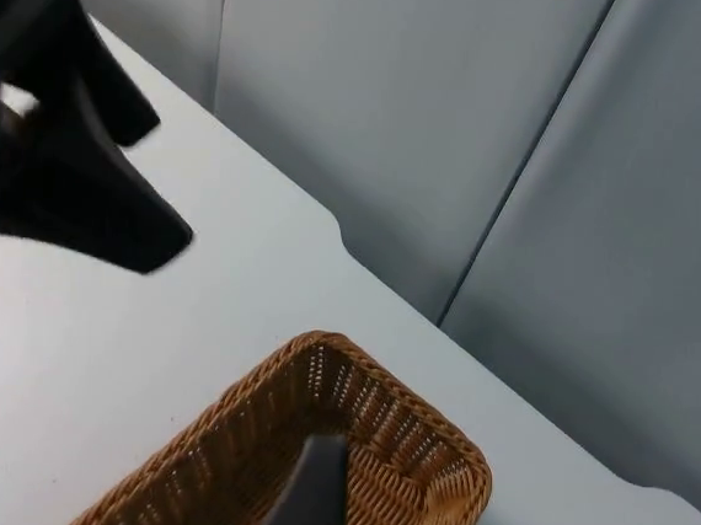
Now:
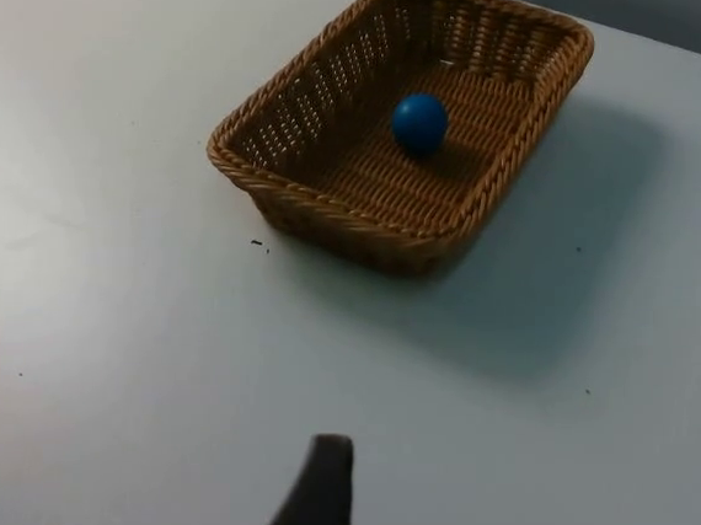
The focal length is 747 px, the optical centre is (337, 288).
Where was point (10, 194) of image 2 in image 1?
out of view
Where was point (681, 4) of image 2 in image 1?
[606, 386]
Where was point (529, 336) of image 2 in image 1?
out of view
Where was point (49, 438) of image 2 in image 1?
out of view
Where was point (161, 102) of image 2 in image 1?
[32, 410]
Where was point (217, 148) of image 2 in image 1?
out of view
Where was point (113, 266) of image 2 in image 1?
out of view
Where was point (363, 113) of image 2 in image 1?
[244, 483]
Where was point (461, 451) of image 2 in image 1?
out of view
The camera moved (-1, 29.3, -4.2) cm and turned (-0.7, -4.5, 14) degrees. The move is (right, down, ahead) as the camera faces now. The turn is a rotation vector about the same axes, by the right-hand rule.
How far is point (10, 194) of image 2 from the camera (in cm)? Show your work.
Match in image 1: out of view, so can't triangulate
Depth by eye ≈ 56.8 cm
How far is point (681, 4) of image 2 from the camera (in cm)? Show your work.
Match in image 1: (606, 386)
Lens distortion: small
With the camera's turn undone = (606, 386) rotated by (0.7, 4.5, -14) degrees = (689, 303)
Shift in y = 303 − 4 = 299 px
Pixels from centre = 303 − 288 = 15 px
Depth = (focal length × move down − pixels from centre × move ahead) / shift = (747 × 29.3 − 15 × (-4.2)) / 299 = (21887.1 − (-63)) / 299 = 21950.1 / 299 = 73.4 cm
